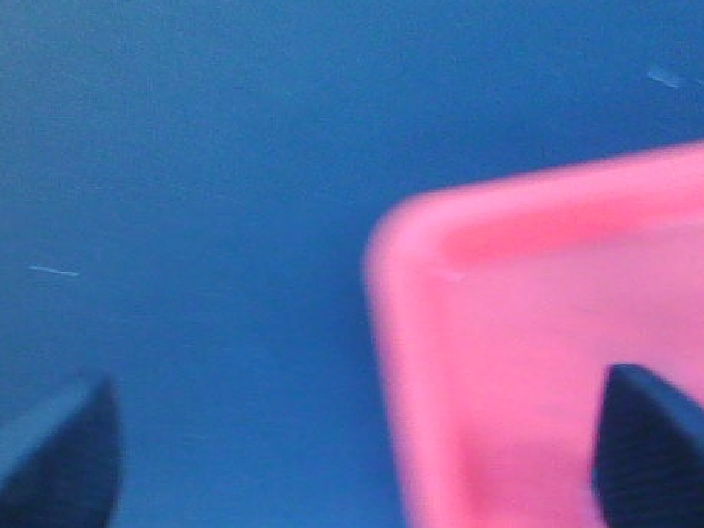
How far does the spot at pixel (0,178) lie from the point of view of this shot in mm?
445 millimetres
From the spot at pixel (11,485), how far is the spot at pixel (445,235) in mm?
282 millimetres
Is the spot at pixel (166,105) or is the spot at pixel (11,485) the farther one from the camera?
The spot at pixel (166,105)
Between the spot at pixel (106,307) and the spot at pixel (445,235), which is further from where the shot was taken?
The spot at pixel (106,307)
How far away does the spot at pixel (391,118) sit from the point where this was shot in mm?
411 millimetres
